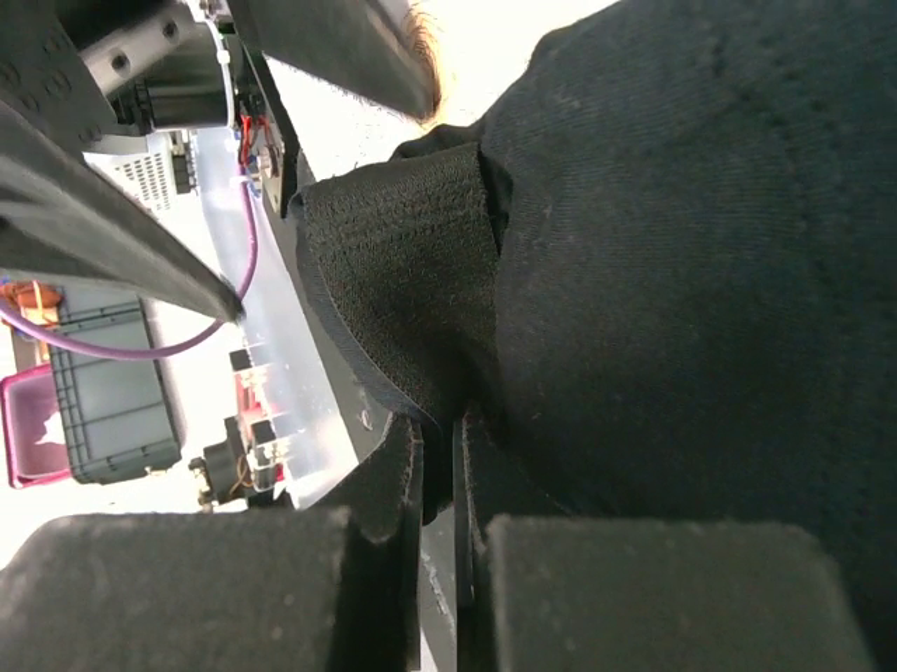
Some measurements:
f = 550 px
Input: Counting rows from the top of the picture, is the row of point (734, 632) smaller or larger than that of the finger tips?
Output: Larger.
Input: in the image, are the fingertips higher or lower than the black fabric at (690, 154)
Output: Lower.
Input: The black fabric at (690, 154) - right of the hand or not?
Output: Yes.
